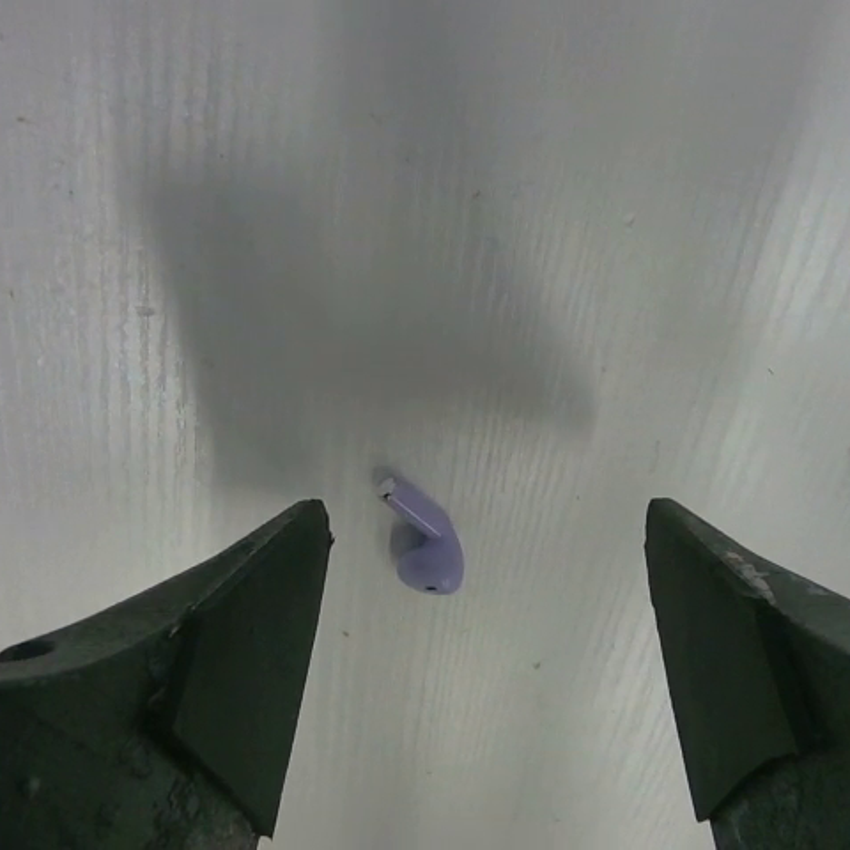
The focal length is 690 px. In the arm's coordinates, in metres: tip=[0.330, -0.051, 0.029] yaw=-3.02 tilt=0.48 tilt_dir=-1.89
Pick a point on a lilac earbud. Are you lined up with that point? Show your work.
Lilac earbud: pixel (431, 567)
Spot straight below the gripper: (468, 475)
Gap right in the picture ~ -0.011 m
Gap up in the picture ~ -0.023 m
Picture right, in the arm's axes = (cos(yaw), sin(yaw)) = (cos(-3.02), sin(-3.02)) = (-0.993, -0.121)
Picture up, in the arm's axes = (-sin(yaw), cos(yaw)) = (0.121, -0.993)
Move = gap right * picture right + gap up * picture up = -0.011 * (-0.993, -0.121) + (-0.023) * (0.121, -0.993) = (0.008, 0.024) m
Goal = tip + move = (0.330, -0.051) + (0.008, 0.024) = (0.338, -0.027) m
Length of the move = sqrt(0.008**2 + 0.024**2) = 0.025 m
Lined up (within 0.02 m)? 0.025 >= 0.02, so no
